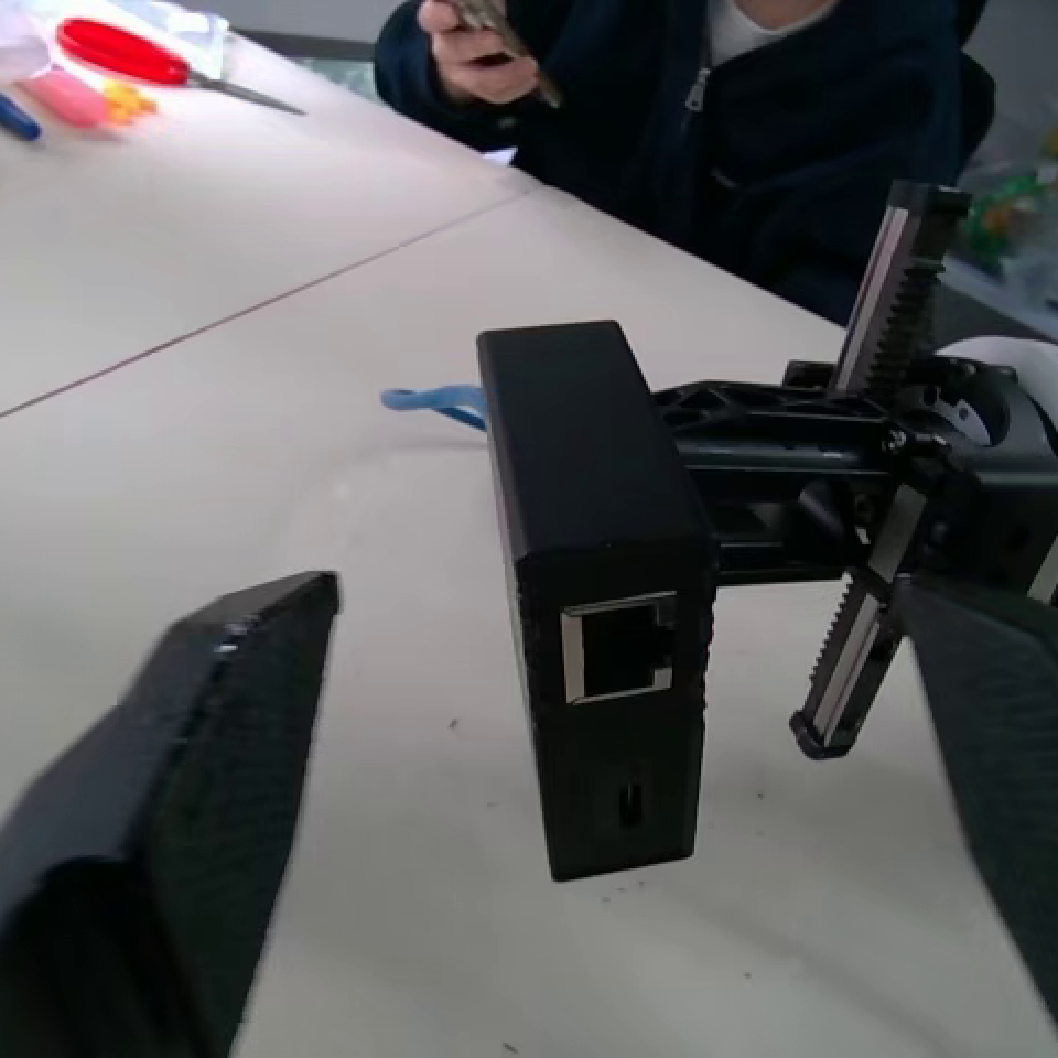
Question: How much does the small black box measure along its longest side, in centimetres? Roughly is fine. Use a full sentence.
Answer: Lengthwise, the small black box comes in at around 8 cm.

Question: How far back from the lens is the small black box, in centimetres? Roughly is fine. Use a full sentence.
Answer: Looking through the camera, the small black box is about 10 cm away.

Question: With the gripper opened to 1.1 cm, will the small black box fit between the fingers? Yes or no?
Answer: no

